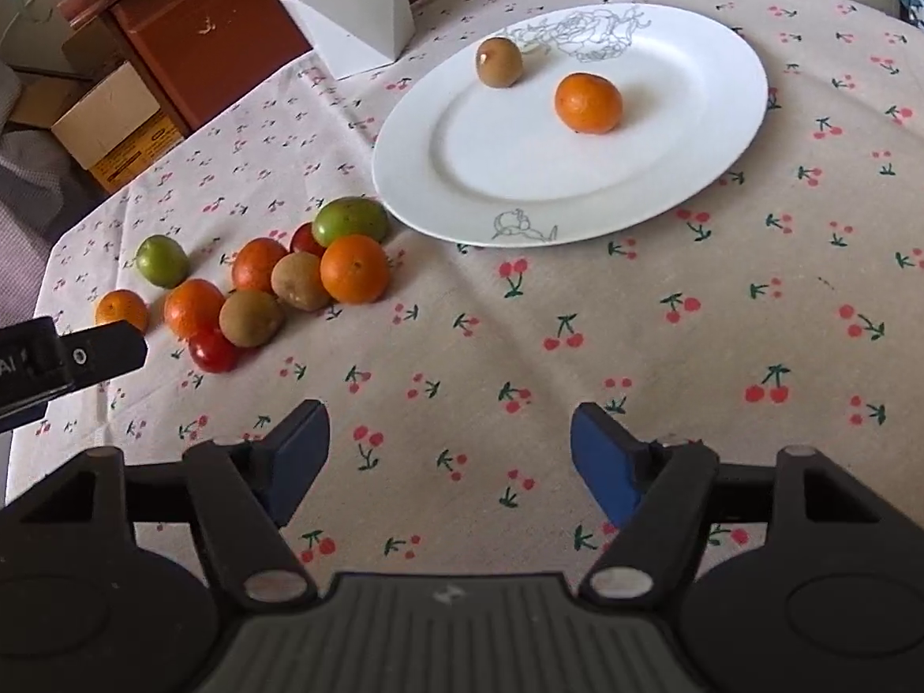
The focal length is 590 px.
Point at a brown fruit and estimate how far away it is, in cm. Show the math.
Pixel: (499, 61)
Edges: (475, 66), (522, 59)
Apparent span = √((522 - 475)² + (66 - 59)²) = 48 px
Physical span ≈ 2.6 cm
Distance from the camera = focal length · physical span / apparent span = 590 · 2.6 / 48 = 32.0 cm
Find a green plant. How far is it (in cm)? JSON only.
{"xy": [357, 8], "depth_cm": 39.2}
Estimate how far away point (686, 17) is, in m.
0.287
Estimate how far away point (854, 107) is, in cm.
21.7
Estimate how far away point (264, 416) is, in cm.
23.1
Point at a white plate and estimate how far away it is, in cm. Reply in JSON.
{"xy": [423, 155], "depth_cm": 29.9}
